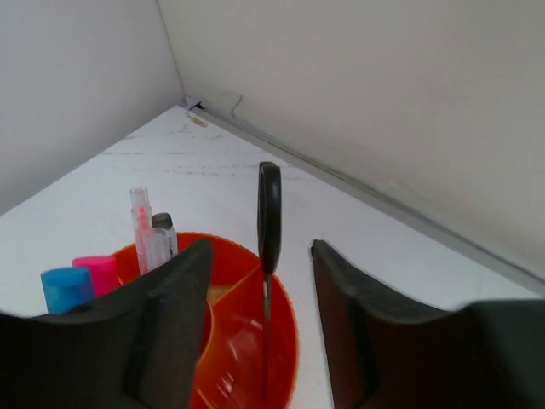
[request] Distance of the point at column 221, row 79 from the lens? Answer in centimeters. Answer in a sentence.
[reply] The camera sees the point at column 221, row 79 at a depth of 44.9 centimeters.
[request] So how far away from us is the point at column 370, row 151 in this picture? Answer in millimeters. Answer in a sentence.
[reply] The distance between the lens and the point at column 370, row 151 is 362 millimeters.
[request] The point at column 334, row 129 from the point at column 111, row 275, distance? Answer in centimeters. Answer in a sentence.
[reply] distance from the point at column 334, row 129 to the point at column 111, row 275 is roughly 27.4 centimeters
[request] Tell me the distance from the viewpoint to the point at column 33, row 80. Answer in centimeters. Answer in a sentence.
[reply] The estimated depth of the point at column 33, row 80 from the camera is 36.2 centimeters.
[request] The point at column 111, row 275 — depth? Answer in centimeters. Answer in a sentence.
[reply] In camera coordinates, the point at column 111, row 275 has a depth of 20.1 centimeters.
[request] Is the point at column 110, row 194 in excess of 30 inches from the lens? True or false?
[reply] false
